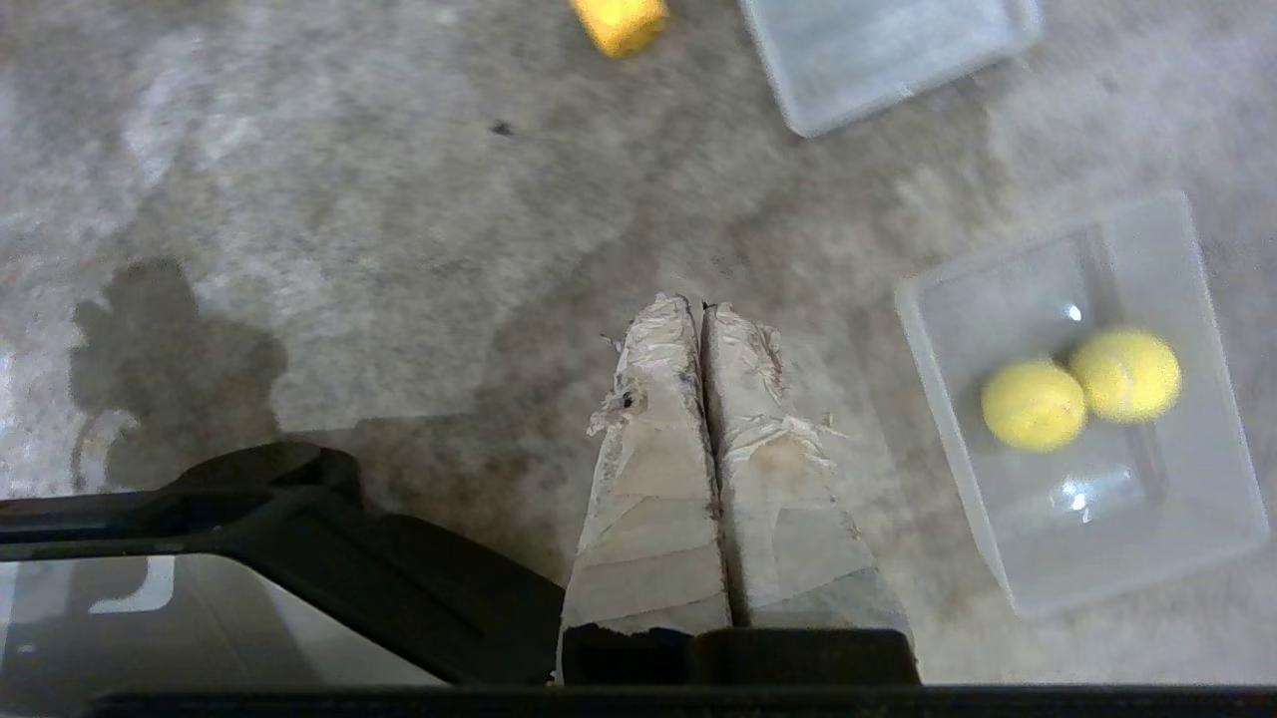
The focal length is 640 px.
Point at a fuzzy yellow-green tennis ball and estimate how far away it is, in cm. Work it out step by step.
Location: (1123, 365)
Endpoints: (1105, 331), (1152, 417)
Apparent size = sqrt((1152 - 1105)**2 + (417 - 331)**2) = 98 px
Physical size ~ 6.8 cm
Depth = focal length * physical size / apparent size = 640 * 6.8 / 98 = 44.4 cm
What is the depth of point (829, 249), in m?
0.495
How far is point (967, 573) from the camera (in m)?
0.543
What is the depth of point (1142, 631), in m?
0.546
